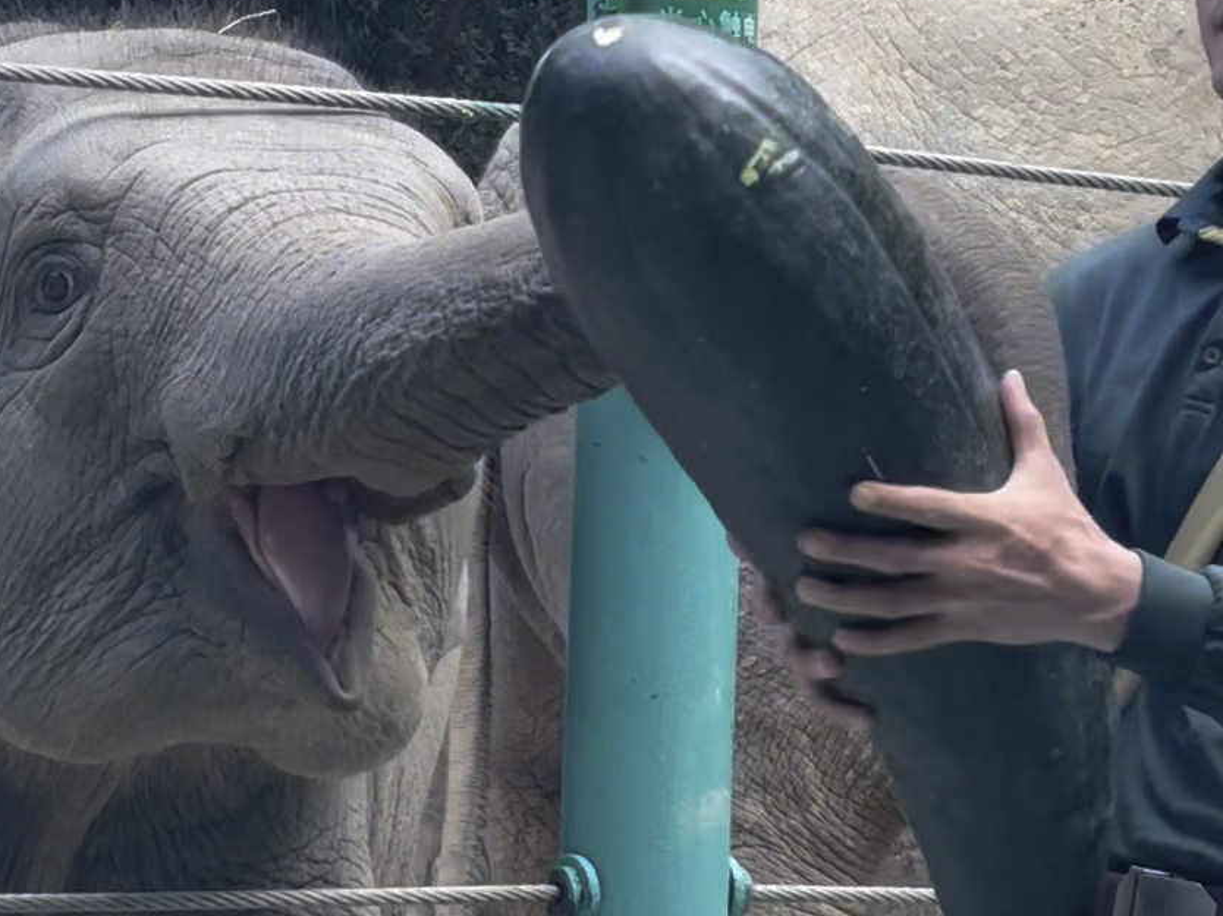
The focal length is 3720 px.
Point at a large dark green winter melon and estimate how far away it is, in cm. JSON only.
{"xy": [818, 409], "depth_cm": 197.9}
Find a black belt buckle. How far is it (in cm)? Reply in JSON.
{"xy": [1162, 912], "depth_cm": 219.1}
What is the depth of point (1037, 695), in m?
2.126
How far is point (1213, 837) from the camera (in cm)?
222.3
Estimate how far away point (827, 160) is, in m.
1.975
